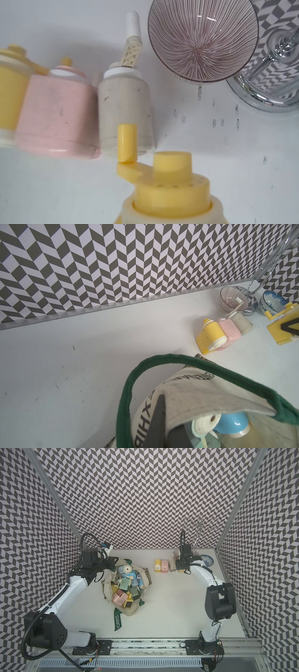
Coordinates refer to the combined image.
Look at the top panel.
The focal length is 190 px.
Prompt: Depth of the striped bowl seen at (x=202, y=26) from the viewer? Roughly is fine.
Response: Estimated at 25 centimetres.

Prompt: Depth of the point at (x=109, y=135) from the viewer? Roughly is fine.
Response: Estimated at 16 centimetres.

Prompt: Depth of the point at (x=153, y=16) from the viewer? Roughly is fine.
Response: Estimated at 22 centimetres.

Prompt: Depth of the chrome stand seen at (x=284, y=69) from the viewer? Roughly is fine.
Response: Estimated at 25 centimetres.

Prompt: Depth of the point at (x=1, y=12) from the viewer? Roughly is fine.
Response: Estimated at 28 centimetres.

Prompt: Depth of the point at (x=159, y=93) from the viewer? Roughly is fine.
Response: Estimated at 25 centimetres.

